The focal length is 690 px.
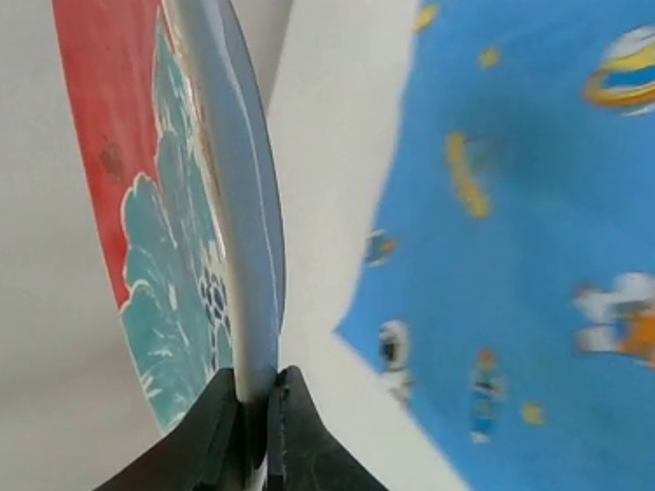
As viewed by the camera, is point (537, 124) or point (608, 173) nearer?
point (608, 173)

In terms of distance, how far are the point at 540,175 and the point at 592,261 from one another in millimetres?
56

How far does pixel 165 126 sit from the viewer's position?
0.165 m

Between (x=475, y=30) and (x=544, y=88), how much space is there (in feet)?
0.240

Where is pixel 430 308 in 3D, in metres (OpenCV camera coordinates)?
(0.065, 0.040, 0.442)

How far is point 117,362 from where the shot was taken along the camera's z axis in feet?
2.588

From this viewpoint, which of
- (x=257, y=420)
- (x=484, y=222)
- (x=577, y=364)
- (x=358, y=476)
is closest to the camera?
(x=358, y=476)

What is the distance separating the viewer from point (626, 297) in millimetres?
310

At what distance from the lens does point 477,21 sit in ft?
1.360

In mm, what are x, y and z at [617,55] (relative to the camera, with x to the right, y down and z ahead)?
(131, -86, 325)

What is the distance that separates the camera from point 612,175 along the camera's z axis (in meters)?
0.322

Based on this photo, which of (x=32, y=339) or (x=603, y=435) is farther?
(x=32, y=339)

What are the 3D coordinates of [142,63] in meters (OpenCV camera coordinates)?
(-0.045, -0.044, 0.168)

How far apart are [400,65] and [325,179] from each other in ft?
0.405

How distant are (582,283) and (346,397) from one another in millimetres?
244

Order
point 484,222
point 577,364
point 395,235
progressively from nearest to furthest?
point 577,364, point 484,222, point 395,235

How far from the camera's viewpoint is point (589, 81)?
33.7 centimetres

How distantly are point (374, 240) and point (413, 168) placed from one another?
0.214 feet

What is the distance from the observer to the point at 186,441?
9.7 centimetres

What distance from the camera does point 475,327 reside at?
40.0 cm

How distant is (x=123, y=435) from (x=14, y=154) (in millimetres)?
387

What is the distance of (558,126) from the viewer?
35.2cm

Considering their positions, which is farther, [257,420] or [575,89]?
[575,89]
